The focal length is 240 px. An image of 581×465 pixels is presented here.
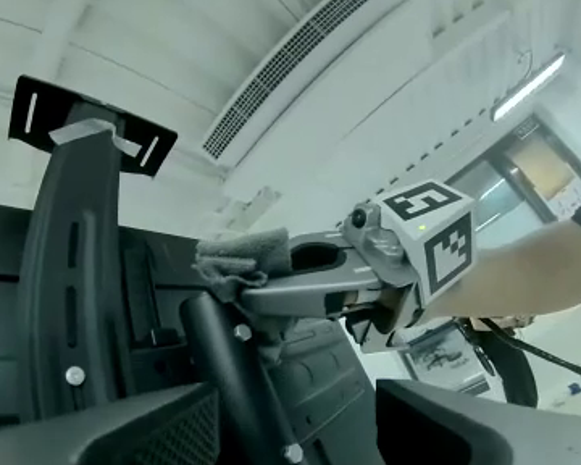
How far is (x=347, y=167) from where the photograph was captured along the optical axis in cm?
254.8

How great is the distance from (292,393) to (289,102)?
145.0 cm

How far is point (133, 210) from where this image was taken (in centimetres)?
173.9

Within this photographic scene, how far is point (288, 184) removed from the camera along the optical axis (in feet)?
6.17

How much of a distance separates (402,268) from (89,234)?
0.828 ft

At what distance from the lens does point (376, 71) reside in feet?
4.32

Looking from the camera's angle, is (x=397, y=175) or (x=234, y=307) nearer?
(x=234, y=307)

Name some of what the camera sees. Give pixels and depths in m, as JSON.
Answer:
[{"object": "cloth", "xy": [244, 254], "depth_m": 0.169}, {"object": "stand", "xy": [244, 409], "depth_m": 0.137}]

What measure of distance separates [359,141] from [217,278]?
2400 millimetres

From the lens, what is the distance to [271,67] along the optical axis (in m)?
1.15

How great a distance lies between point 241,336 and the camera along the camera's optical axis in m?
0.16

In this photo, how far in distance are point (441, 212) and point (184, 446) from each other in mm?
192

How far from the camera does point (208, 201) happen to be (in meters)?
1.93

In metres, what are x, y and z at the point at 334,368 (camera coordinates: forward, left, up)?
(0.297, -0.061, -0.186)

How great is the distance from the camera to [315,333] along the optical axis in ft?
1.06

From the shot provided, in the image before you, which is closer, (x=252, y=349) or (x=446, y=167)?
(x=252, y=349)

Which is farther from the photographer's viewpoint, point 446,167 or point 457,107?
point 446,167

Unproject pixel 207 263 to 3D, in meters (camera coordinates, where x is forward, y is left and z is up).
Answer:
(0.162, 0.057, -0.021)
